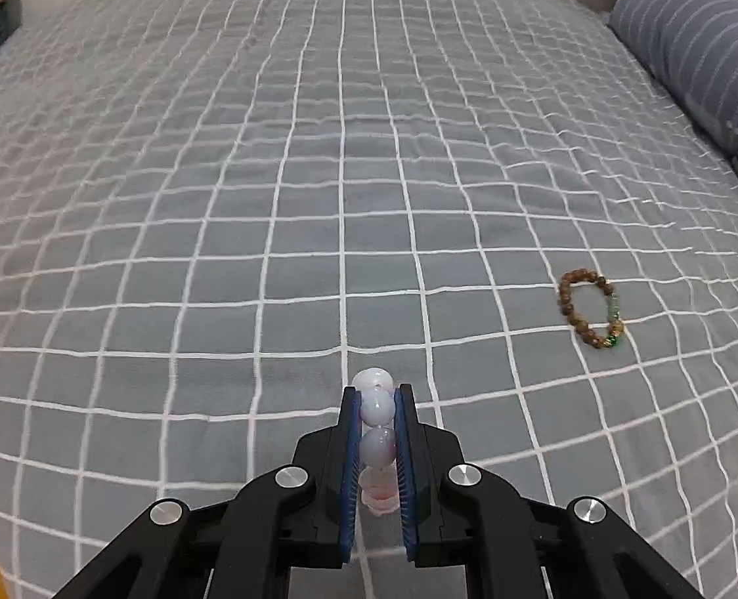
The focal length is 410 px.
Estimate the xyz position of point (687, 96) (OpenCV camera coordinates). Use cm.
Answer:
(59.0, -38.4, 50.3)

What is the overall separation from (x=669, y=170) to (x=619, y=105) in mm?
158

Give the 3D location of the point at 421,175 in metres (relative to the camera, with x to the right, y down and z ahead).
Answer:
(0.044, -0.105, 0.329)

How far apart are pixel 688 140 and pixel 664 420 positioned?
0.559 meters

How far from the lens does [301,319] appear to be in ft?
0.771

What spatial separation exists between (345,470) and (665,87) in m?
0.912

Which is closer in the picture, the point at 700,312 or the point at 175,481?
the point at 175,481

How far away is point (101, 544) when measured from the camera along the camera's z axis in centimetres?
14.3

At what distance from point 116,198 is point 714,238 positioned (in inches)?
24.04

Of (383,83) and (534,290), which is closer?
(534,290)

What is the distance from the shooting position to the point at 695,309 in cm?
26.3

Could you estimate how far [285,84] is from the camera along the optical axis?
413mm

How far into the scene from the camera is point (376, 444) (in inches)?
4.09

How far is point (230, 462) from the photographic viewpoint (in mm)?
182

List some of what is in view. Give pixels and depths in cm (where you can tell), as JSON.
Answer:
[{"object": "brown wooden-bead bracelet", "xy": [592, 311]}, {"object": "pink bead bracelet", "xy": [377, 423]}, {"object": "bed", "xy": [313, 170], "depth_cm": 32.2}]

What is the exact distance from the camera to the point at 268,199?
297mm

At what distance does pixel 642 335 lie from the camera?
0.799 ft

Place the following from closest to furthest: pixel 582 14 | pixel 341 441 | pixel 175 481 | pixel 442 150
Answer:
pixel 341 441 → pixel 175 481 → pixel 442 150 → pixel 582 14
